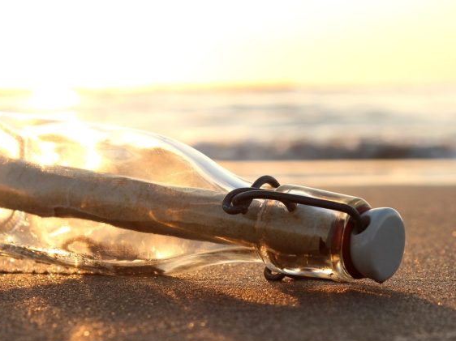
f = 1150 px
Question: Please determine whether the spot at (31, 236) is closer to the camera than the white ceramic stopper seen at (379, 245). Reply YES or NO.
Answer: NO.

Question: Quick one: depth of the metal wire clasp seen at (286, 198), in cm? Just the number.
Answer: 38.3

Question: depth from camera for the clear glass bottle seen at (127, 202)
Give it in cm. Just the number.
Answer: 42.0

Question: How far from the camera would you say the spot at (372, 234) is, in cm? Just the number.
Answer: 38.1

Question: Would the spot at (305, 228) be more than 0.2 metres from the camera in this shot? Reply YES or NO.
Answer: YES.

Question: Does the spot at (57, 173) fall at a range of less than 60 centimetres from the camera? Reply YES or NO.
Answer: YES.

